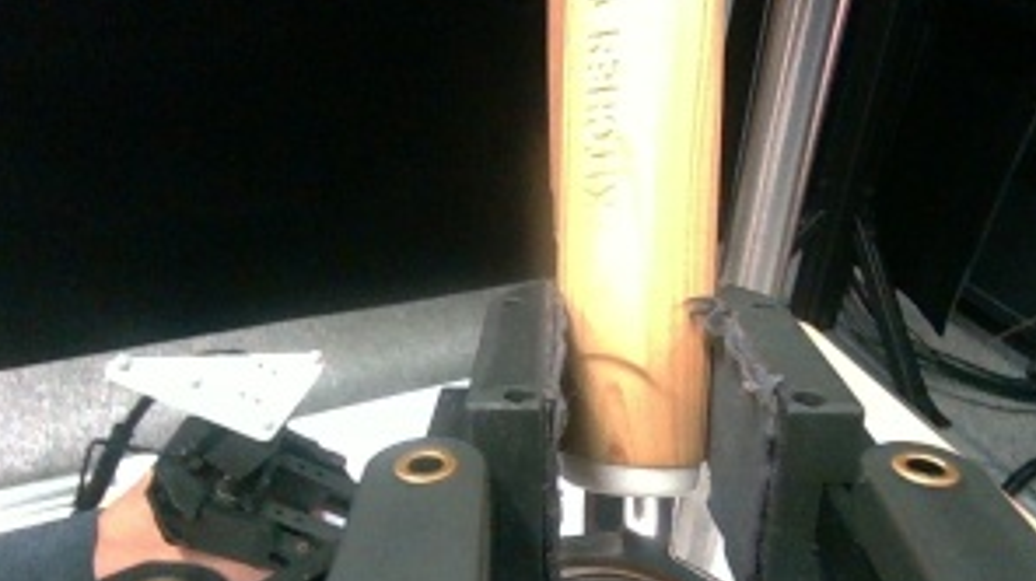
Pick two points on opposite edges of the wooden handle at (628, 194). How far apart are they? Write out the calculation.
Real size ≈ 2.2 cm
Endpoints: (554, 194), (715, 194)
Apparent size = 715 - 554 = 161 px
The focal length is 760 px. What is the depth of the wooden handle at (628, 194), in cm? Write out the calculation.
Depth = focal length * real size / apparent size = 760 * 2.2 / 161 = 10.4 cm
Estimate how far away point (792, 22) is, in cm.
16.8
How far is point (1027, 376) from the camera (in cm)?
156.4
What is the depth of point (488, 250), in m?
1.489
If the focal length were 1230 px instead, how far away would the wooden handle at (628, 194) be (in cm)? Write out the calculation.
Depth = focal length * real size / apparent size = 1230 * 2.2 / 161 = 16.8 cm
